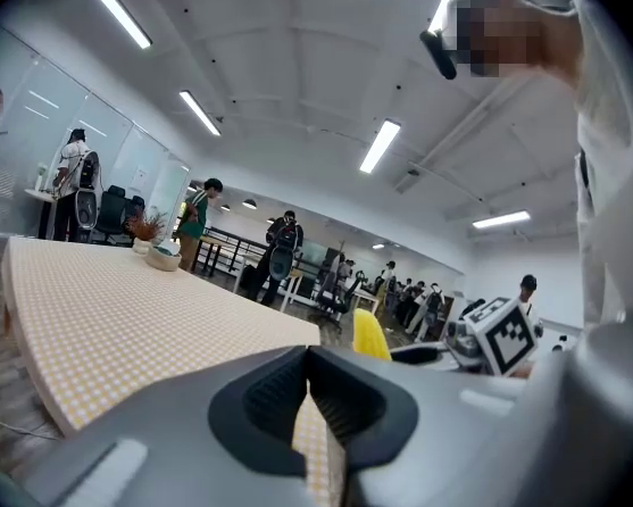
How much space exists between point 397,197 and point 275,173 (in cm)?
309.6

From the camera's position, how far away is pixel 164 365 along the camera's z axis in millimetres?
227

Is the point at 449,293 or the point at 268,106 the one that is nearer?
the point at 268,106

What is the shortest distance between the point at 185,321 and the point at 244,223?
5.626m

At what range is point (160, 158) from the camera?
8.671 ft

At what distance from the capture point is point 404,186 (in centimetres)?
380.9

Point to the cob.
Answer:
(372,335)

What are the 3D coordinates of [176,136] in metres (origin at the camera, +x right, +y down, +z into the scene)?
(-3.141, -2.739, 2.769)

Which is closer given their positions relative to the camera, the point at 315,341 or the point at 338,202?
the point at 315,341

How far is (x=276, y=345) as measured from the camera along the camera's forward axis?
1.661 ft

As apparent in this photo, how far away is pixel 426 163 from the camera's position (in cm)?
287.8

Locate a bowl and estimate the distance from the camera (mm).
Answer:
[163, 259], 658 mm

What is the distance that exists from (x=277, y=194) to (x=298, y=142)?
1.440 meters

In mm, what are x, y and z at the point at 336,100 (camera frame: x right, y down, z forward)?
(400, -2643, 2410)

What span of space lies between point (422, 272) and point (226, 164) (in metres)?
6.578

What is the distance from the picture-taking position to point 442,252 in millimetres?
4084

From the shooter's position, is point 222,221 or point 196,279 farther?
point 222,221

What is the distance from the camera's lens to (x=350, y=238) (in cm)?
514.4

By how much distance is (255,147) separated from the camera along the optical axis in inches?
155.18
